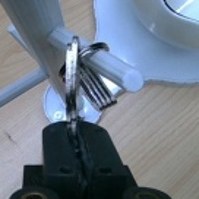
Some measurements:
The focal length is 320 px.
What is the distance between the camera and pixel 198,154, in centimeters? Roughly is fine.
31 centimeters
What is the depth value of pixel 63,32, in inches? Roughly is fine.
4 inches
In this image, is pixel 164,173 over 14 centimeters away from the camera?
yes
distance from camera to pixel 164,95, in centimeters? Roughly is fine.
32 centimeters
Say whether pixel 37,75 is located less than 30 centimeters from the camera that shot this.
yes
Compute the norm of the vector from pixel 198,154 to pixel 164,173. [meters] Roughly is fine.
0.04 meters
